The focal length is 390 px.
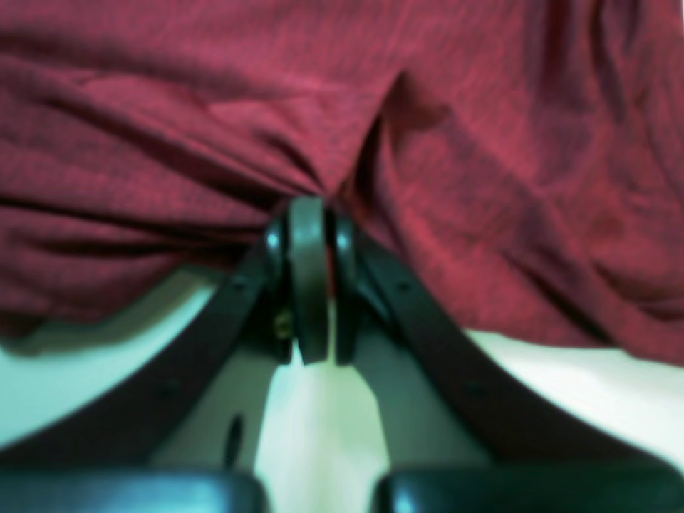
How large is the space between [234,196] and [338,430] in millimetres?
87

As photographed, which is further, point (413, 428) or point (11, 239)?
point (11, 239)

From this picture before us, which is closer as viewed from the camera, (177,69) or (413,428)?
(413,428)

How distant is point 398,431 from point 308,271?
40mm

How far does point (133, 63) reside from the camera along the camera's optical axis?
14.8 cm

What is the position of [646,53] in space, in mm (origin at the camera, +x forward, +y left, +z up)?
(144, -110, 73)

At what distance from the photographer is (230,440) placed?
0.069 meters

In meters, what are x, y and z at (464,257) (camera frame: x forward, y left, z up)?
(0.139, -0.043, 0.000)

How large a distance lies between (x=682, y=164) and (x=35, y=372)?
245 millimetres

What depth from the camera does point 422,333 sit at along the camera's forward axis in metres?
0.070

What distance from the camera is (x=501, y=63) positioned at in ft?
0.504

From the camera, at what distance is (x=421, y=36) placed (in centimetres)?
15.1

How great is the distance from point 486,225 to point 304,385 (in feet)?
0.279

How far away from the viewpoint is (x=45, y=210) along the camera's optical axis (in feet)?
0.419

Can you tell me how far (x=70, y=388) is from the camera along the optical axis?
0.446 feet

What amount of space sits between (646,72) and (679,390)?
0.375 ft

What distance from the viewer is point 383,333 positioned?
0.080 metres

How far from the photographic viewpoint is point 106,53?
0.483ft

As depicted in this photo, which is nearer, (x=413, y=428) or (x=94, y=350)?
(x=413, y=428)

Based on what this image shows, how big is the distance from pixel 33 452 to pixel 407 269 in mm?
71

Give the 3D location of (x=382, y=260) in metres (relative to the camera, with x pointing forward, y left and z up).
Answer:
(0.092, -0.009, -0.001)
